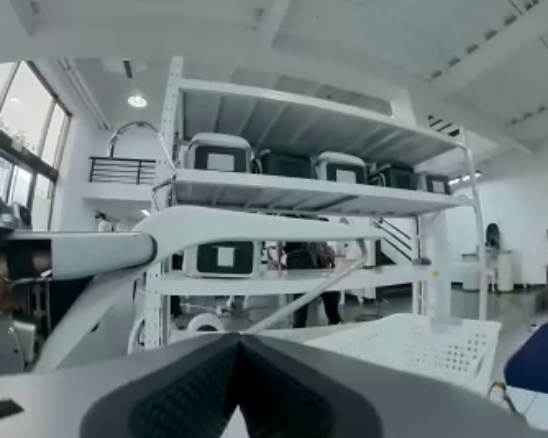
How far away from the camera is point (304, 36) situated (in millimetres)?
1681

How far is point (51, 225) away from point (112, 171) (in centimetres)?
204.4

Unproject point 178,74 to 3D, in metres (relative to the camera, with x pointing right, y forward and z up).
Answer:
(-0.384, 0.869, 0.594)

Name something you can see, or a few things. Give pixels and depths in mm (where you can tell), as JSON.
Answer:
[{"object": "held hanger", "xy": [212, 230]}, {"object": "basket", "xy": [430, 355], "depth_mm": 483}]

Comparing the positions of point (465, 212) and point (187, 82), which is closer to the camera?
point (187, 82)

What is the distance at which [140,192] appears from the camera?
557.2cm

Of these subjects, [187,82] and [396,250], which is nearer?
[187,82]

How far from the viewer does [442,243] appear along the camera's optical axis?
1.785 metres

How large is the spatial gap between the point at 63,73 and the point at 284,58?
204.05 inches

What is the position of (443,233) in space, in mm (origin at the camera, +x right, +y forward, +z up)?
(1351, 1799, -126)

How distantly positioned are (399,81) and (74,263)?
8.701 feet

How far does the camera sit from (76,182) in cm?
504.1

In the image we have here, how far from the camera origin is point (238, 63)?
168.9 centimetres

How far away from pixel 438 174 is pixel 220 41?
176.6 cm

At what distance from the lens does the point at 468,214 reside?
12.640ft

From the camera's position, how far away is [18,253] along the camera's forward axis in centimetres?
10.3

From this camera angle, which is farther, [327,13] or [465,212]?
[465,212]

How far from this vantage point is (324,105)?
111.0cm
